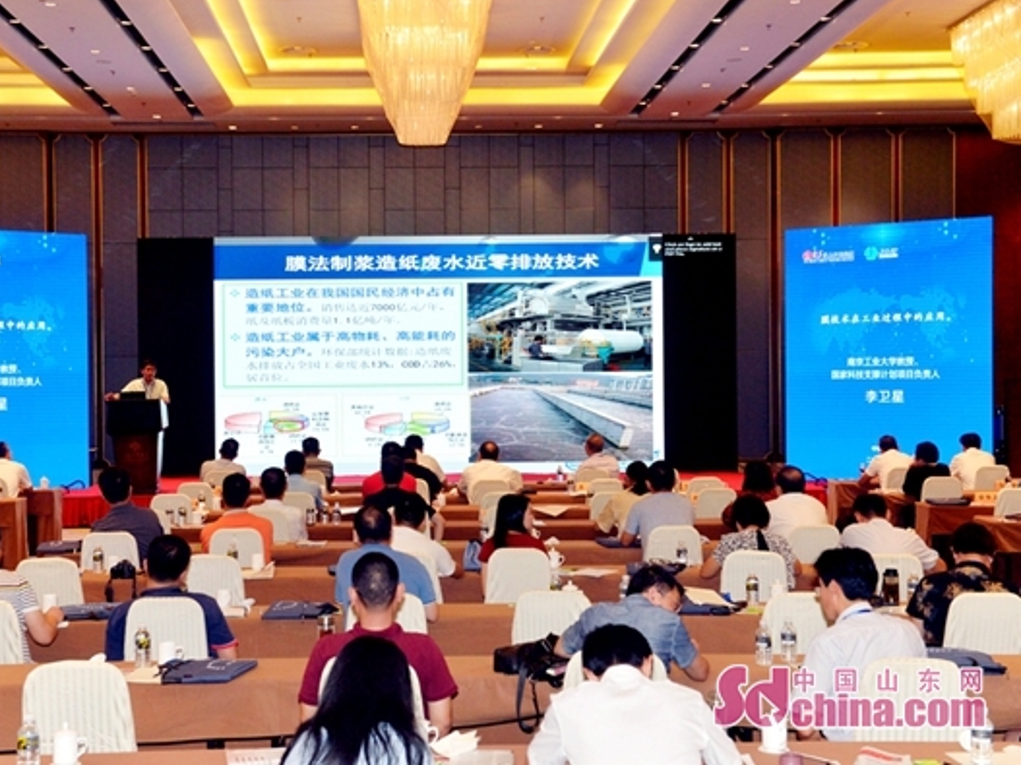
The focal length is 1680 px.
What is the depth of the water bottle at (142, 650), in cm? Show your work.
Edges: (142, 627), (143, 667)
True span ≈ 17.0 cm
Span in pixels = √((143 − 142)² + (667 − 627)²) = 40 px
Distance from the camera = focal length × true span ÷ span in pixels = 1680 × 17.0 ÷ 40 = 714.0 cm
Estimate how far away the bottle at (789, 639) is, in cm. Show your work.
Edges: (788, 619), (788, 664)
True span ≈ 17.5 cm
Span in pixels = 664 − 619 = 45 px
Distance from the camera = focal length × true span ÷ span in pixels = 1680 × 17.5 ÷ 45 = 653.3 cm
